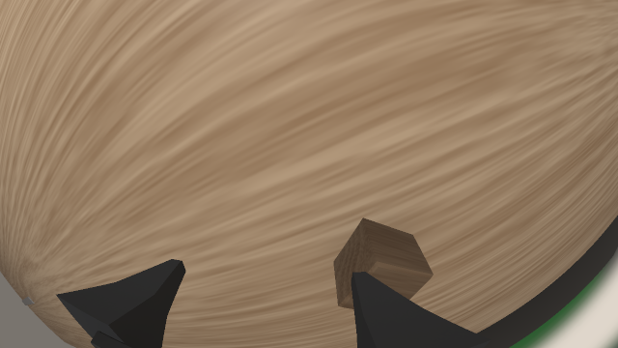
Operator: How far away does the cube near 380,260 sit from the point where this was shot? Answer in inches. Number only.
Robot: 3.4
Operator: What's the straight distance from the cube near 380,260 over to point 521,77? Answer in inches. Number only.
Robot: 4.6
Operator: What is the depth value of point 276,82? Answer in inches. Number only.
Robot: 3.5
Operator: the depth at point 262,172? Answer in inches. Number only.
Robot: 4.1
Operator: how much further is point 500,253 than point 521,77 from the cam
Answer in inches. Number only.
Robot: 2.0
Operator: What is the distance between the camera and point 453,142? Answer in inches. Number only.
Robot: 3.8
Operator: Point 515,293: less than 4 in from camera? Return a boolean.
Robot: false
